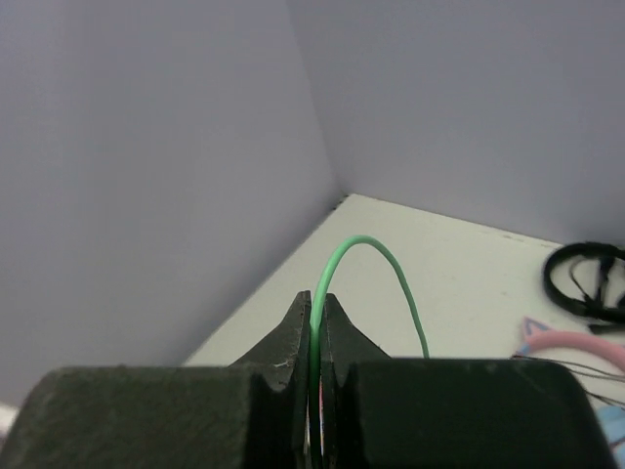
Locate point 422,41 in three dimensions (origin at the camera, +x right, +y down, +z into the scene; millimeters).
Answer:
(180, -336, 655)

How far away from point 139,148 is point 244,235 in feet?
0.98

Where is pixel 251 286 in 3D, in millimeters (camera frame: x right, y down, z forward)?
(-157, 118, 919)

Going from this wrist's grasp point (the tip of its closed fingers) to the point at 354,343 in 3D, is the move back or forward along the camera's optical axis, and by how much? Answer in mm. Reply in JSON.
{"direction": "back", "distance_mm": 57}

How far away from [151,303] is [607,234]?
84.0 cm

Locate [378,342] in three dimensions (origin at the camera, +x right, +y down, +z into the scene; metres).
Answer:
(0.110, 0.190, 0.694)

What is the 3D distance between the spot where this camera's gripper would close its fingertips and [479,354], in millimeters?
572

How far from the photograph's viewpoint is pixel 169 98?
25.77 inches

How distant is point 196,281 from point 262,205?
221mm

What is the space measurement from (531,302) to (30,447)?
2.477 feet

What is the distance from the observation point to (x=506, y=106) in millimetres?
636

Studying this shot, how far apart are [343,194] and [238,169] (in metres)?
0.36

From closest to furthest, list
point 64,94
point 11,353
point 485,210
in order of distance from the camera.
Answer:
point 64,94
point 11,353
point 485,210

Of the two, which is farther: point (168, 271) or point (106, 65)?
point (168, 271)

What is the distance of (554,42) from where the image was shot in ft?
1.76

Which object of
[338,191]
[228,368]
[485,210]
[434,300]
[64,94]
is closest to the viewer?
[228,368]

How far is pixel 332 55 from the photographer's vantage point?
2.596 feet

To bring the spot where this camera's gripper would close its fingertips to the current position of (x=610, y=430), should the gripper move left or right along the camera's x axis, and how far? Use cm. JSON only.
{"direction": "right", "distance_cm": 34.1}

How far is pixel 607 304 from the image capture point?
596 millimetres

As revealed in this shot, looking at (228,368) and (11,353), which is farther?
(11,353)

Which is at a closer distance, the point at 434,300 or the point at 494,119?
the point at 494,119

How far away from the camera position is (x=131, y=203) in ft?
2.15

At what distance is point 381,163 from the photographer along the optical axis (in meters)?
0.91

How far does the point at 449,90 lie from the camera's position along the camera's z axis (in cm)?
68.2

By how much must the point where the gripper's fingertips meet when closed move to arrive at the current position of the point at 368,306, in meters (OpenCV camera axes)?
(0.103, 0.113, 0.609)

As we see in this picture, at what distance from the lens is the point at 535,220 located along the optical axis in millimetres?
739

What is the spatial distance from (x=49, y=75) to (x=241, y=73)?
0.33 meters
